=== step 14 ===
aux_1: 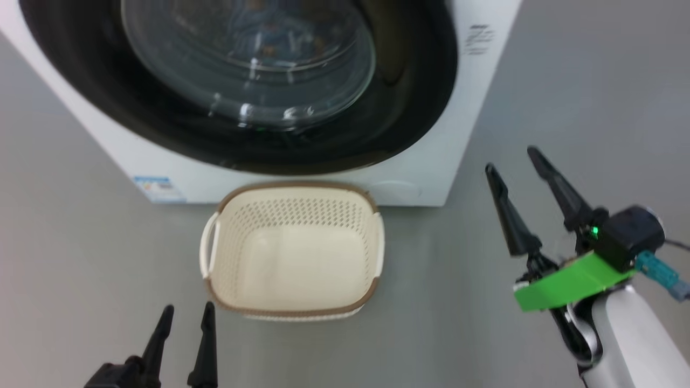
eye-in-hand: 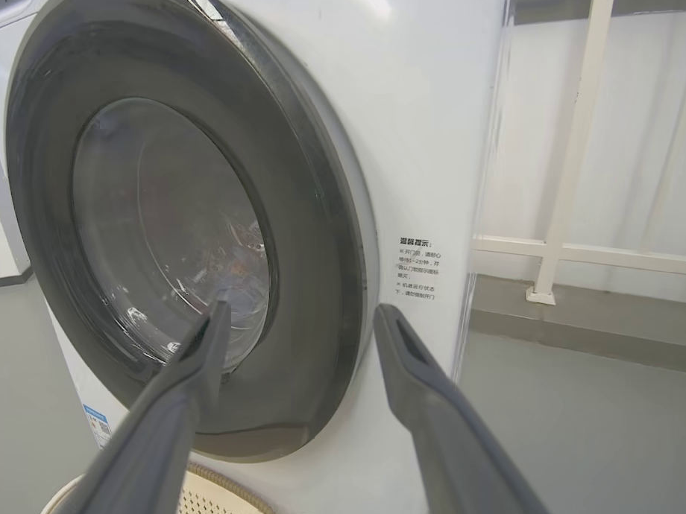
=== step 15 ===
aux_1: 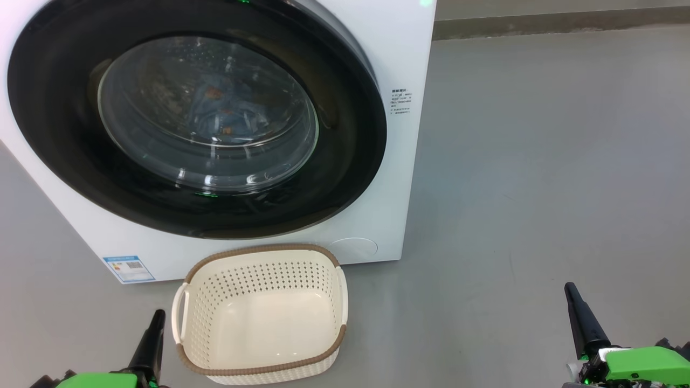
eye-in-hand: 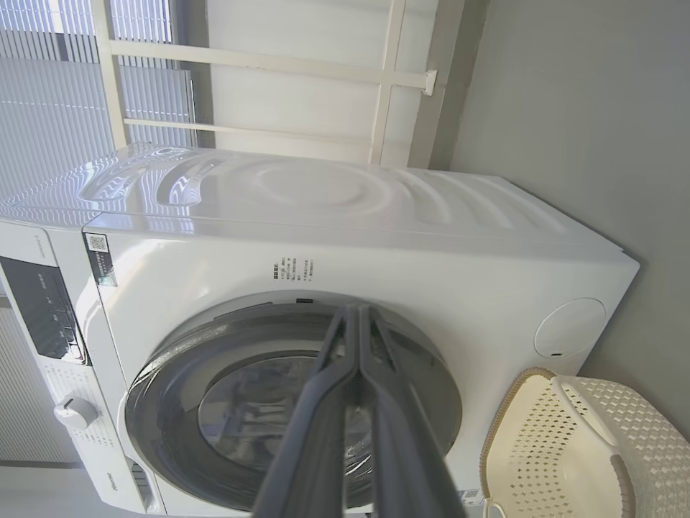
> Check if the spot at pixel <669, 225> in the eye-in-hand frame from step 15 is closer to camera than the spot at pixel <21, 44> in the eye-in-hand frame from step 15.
Yes.
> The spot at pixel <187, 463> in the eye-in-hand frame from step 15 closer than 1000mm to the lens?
Yes.
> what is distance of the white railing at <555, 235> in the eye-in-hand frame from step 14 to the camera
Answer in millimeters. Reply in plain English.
That's 1010mm.
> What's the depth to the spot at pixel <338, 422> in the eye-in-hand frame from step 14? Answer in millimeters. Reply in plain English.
Around 360mm.
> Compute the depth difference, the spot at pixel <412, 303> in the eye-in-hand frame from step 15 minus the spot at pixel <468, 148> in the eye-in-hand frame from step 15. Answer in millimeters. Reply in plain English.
That's about -566mm.
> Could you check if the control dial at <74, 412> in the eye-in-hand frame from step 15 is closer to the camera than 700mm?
Yes.
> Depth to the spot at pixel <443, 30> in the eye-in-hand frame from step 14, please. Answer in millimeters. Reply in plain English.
Roughly 222mm.
